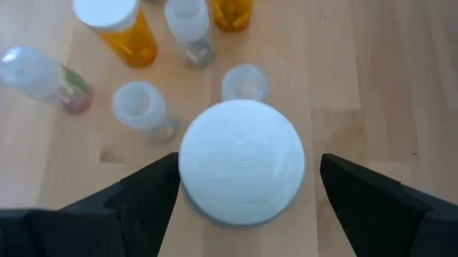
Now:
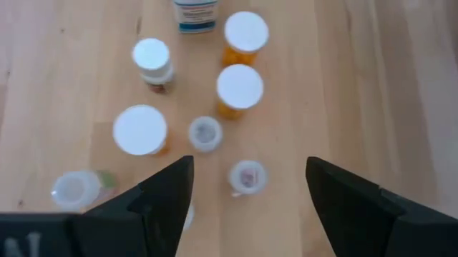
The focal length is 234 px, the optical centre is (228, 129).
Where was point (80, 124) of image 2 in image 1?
[60, 32]
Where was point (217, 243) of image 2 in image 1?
hidden
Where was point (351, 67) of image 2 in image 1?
out of view
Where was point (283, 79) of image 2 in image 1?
out of view
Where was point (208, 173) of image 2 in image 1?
[198, 89]
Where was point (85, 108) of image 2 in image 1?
[68, 16]
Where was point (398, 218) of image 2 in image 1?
on the gripper
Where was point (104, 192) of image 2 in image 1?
[66, 87]
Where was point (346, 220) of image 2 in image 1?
on the gripper
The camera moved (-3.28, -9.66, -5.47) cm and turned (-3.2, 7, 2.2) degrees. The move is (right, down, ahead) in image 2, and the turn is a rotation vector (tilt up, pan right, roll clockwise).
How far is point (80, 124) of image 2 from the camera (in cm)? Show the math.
Match in image 1: (60, 32)
Lens distortion: small
Without the rotation = (60, 32) rotated by (3.2, -7, -2.2) degrees = (2, 13)
Disparity in y = 13 - 124 = -111 px
Pixels from centre = 13 - 129 = -116 px
Depth = (focal length * move down - pixels from centre * move ahead) / disparity = (234 * (-9.66) - (-116) * (-5.47)) / (-111) = (-2260.44 - 634.52) / (-111) = -2894.96 / (-111) = 26.1 cm
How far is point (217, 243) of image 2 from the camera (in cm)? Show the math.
Match in image 1: hidden, so can't triangulate
Depth by eye ~ 25.1 cm
